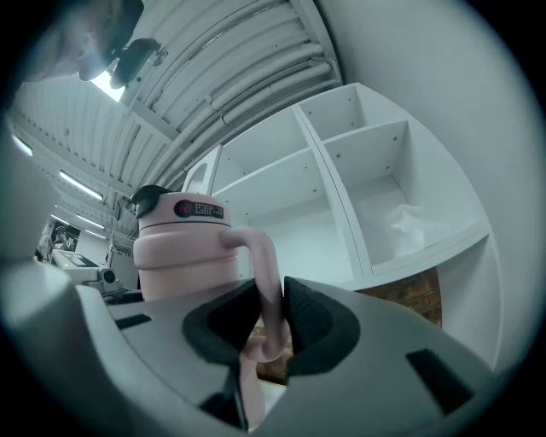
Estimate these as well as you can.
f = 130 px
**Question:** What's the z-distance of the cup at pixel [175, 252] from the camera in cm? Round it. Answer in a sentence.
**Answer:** The cup at pixel [175, 252] lies at roughly 8 cm from the camera.

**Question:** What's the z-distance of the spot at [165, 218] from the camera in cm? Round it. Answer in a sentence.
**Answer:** The spot at [165, 218] lies at roughly 8 cm from the camera.

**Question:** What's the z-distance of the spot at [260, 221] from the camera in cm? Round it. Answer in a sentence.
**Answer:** The spot at [260, 221] lies at roughly 59 cm from the camera.

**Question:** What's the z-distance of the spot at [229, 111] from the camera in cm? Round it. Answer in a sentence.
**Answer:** The spot at [229, 111] lies at roughly 90 cm from the camera.

